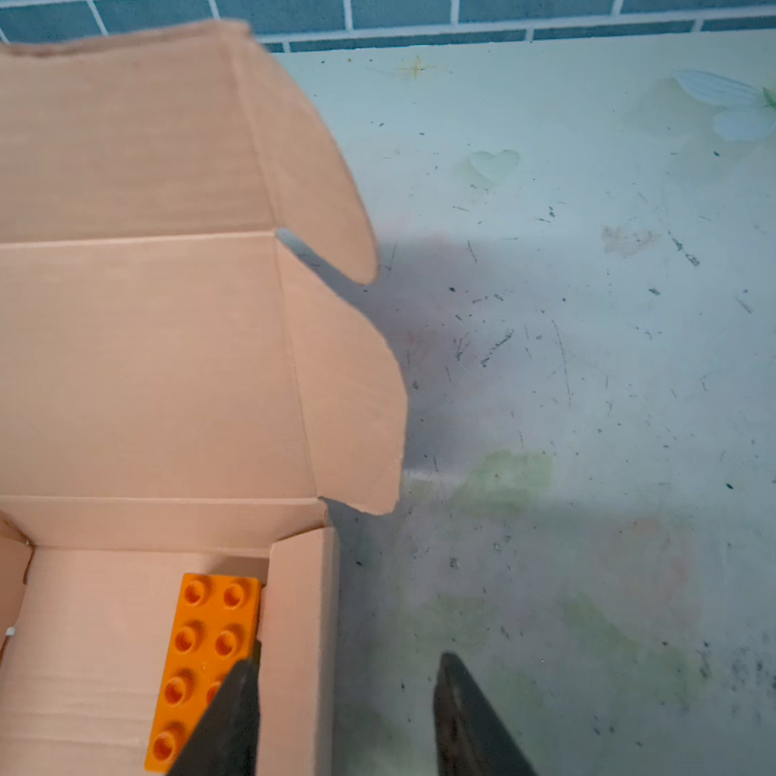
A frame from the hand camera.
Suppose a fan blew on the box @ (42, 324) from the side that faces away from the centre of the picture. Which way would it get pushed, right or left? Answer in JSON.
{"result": "right"}
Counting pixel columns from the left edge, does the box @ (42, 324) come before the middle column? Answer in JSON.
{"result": "yes"}
